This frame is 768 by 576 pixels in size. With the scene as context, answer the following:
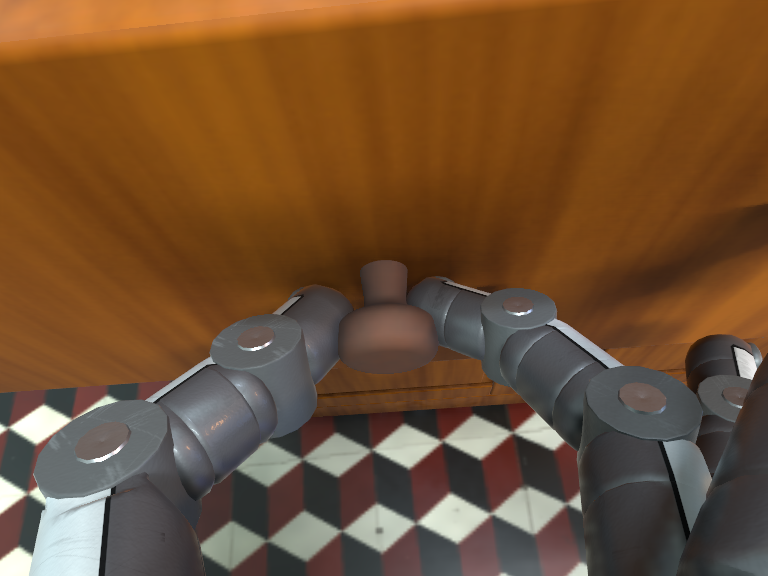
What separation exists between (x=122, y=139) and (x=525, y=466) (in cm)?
73.2

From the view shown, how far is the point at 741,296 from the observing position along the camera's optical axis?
160 millimetres

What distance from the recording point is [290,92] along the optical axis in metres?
0.082

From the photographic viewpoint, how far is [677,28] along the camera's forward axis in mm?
75

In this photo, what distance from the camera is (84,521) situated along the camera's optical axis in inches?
2.93

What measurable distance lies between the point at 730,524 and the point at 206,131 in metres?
0.086

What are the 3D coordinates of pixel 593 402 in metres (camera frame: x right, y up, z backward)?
(0.034, -0.019, -0.088)

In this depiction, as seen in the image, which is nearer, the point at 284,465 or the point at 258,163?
the point at 258,163

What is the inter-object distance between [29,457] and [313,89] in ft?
3.020

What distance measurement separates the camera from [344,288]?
0.467ft

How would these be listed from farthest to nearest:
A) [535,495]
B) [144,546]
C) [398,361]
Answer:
[535,495] → [398,361] → [144,546]

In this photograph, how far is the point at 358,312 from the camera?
11.9cm

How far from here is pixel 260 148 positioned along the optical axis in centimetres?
9.2

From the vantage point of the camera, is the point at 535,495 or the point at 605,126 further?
the point at 535,495

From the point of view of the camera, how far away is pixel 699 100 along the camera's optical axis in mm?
87

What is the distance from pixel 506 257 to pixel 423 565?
0.663 meters

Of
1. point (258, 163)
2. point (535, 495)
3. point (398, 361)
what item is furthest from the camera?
point (535, 495)

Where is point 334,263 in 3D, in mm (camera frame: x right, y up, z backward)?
(-12, 6, -130)

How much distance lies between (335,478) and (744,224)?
69.5 cm

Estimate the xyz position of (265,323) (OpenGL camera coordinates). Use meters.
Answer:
(-0.026, -0.008, -0.117)

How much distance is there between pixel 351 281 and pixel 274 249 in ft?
0.080

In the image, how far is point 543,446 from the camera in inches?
29.03

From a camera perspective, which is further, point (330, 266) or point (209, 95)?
point (330, 266)
